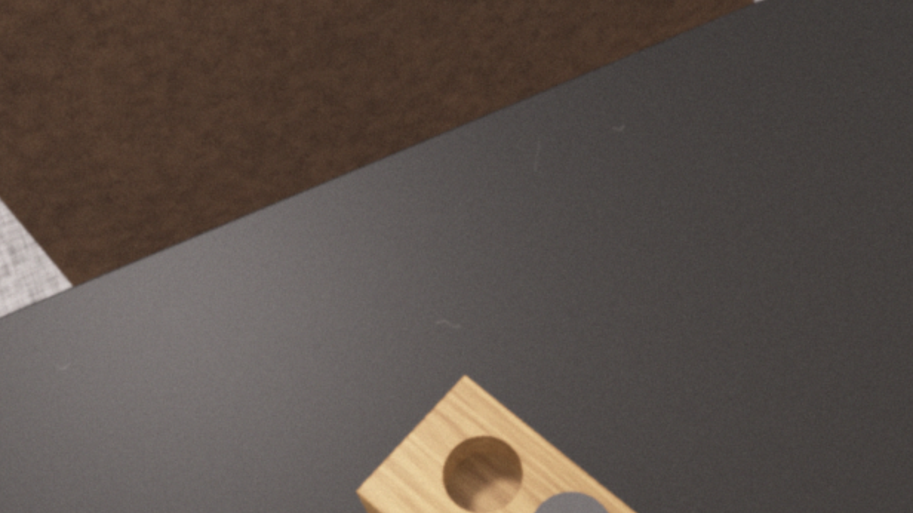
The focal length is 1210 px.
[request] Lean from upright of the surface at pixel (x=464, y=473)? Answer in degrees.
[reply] 89
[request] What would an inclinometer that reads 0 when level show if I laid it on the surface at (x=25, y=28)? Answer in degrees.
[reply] 90
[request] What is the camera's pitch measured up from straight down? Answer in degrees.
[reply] 27
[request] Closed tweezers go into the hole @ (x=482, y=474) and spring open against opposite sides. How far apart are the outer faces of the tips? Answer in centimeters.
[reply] 3
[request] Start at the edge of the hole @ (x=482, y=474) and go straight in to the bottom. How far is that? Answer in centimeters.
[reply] 2
